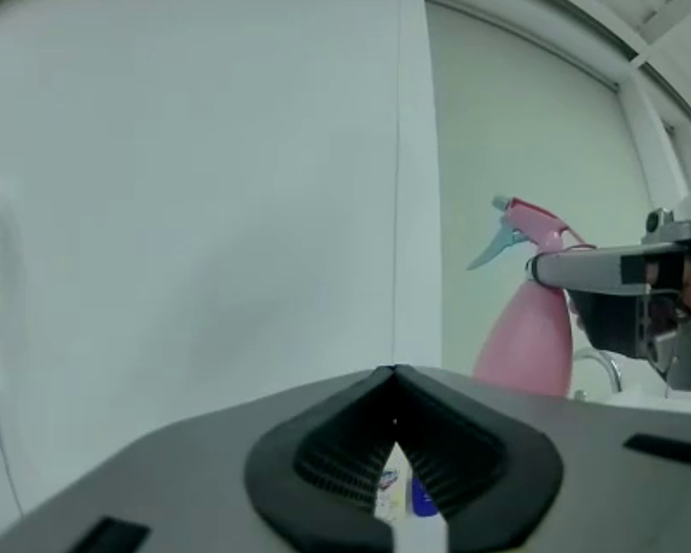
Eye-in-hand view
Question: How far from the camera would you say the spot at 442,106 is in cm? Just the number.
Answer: 71.8

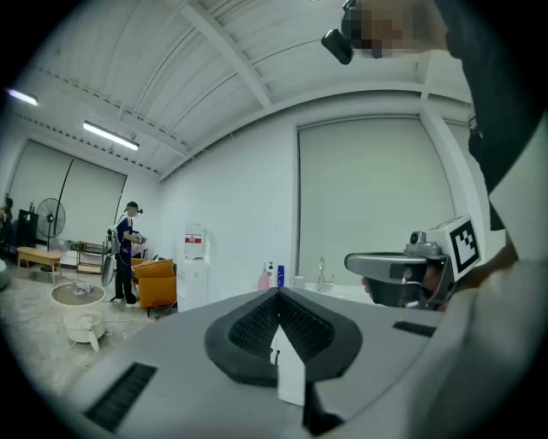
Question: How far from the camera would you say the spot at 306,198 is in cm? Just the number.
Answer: 123.3

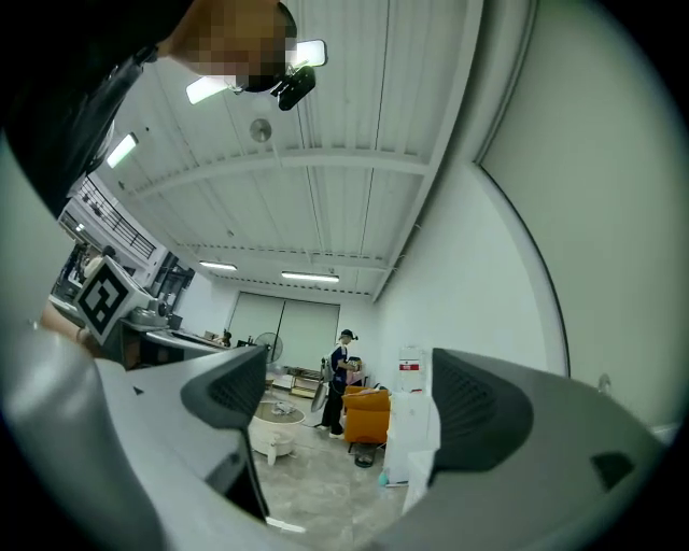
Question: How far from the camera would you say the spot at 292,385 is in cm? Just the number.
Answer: 355.8

